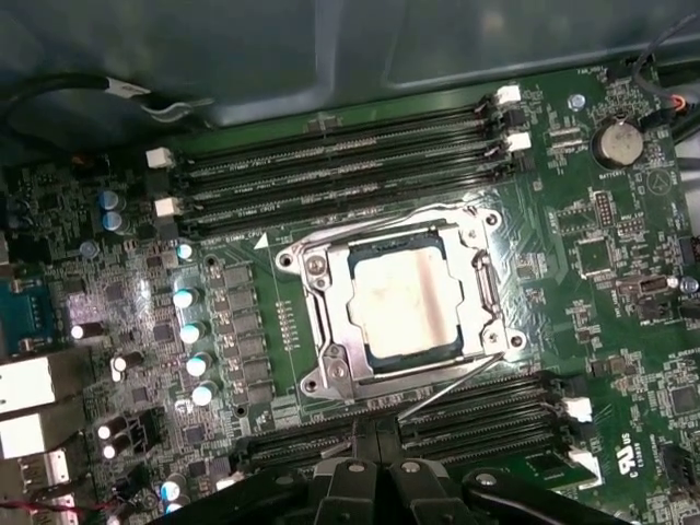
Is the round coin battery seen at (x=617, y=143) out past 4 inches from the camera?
Yes.
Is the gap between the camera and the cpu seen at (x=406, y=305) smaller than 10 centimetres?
No.
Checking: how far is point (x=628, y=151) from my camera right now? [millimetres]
Roughly 198 millimetres from the viewpoint.
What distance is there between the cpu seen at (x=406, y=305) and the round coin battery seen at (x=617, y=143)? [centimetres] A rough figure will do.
It comes to 12 centimetres.
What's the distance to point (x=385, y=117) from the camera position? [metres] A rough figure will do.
Roughly 0.20 metres.
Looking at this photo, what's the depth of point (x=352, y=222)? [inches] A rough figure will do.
It's roughly 8 inches from the lens.
